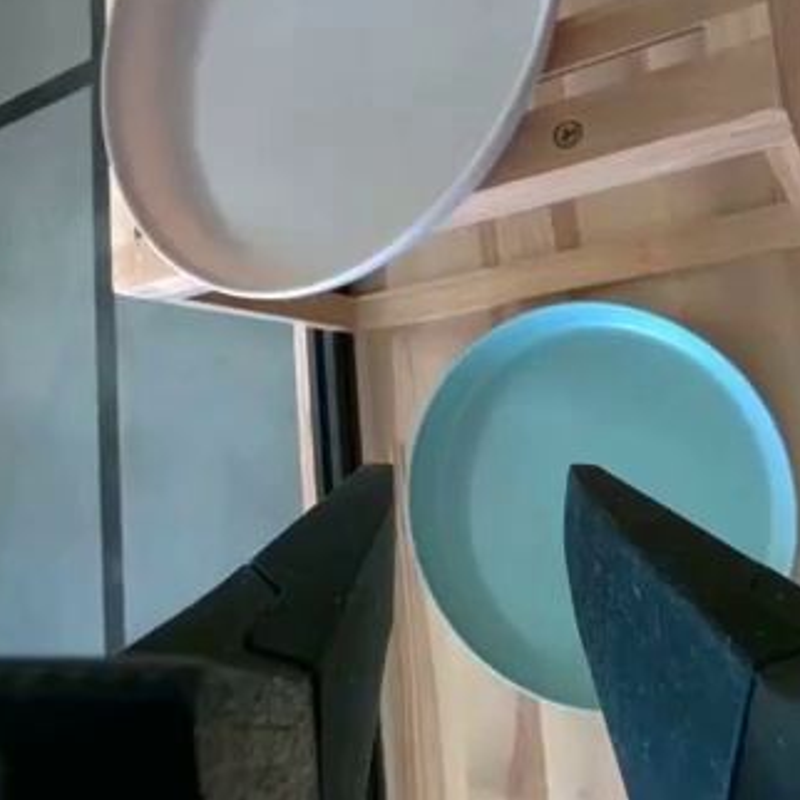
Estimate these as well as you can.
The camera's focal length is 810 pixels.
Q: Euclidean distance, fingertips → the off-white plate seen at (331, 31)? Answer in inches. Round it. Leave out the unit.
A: 9
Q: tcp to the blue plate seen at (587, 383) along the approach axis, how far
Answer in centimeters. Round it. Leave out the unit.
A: 27
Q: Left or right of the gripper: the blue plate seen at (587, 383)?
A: right
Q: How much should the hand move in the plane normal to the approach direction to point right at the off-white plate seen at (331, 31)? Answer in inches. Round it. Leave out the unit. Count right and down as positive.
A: -2, -3
